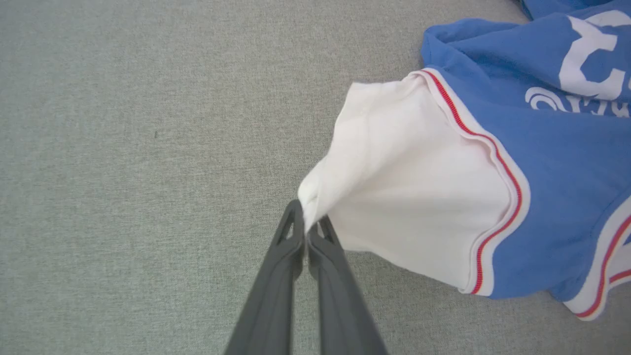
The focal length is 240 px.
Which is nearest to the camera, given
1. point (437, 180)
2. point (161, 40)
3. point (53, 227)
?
point (437, 180)

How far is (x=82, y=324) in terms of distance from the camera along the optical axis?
0.14 m

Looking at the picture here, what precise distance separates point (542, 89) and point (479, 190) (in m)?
0.13

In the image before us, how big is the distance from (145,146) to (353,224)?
154 millimetres

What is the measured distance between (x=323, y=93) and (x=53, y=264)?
0.723 feet

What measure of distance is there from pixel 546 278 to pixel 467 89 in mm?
134

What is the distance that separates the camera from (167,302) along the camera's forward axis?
14.9cm

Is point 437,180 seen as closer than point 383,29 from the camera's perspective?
Yes

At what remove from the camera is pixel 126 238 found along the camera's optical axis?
155 millimetres

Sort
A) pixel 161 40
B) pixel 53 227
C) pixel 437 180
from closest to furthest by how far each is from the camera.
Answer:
pixel 437 180
pixel 53 227
pixel 161 40

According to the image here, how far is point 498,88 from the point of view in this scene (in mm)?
181

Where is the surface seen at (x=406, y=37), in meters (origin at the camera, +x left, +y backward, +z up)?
(-0.080, -0.205, 0.132)

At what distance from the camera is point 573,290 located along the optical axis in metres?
0.15

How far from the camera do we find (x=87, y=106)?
177 millimetres

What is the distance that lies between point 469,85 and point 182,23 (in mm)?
238

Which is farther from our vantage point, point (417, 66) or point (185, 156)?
point (417, 66)

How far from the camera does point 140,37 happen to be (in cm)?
19.6

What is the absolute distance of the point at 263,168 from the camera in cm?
16.7

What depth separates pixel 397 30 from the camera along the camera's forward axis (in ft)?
0.68

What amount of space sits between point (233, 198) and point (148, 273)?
7.1 cm

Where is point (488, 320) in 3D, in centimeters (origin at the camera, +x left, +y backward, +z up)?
(-11.8, -15.8, -8.9)

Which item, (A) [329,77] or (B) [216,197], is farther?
(A) [329,77]

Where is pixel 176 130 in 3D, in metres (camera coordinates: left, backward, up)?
(0.100, -0.172, 0.043)
